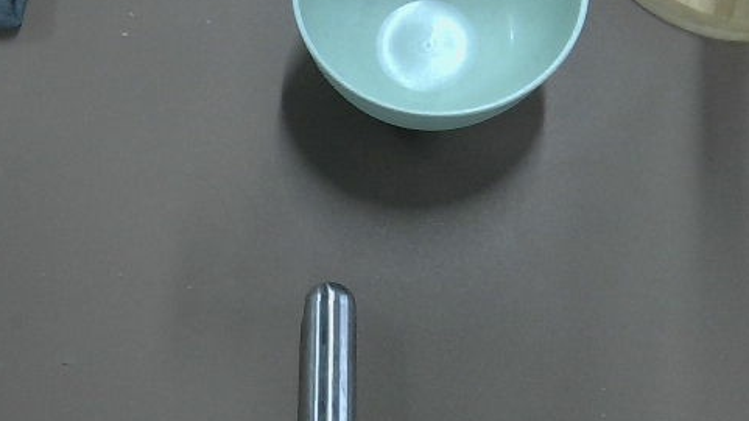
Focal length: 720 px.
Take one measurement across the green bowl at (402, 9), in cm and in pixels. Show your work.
Actual size ≈ 13.1 cm
Opposite edges: (293, 9), (586, 9)
Size in pixels = 586 − 293 = 293 px
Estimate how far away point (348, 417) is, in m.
0.321
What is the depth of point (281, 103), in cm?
38.1
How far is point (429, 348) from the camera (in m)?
0.343
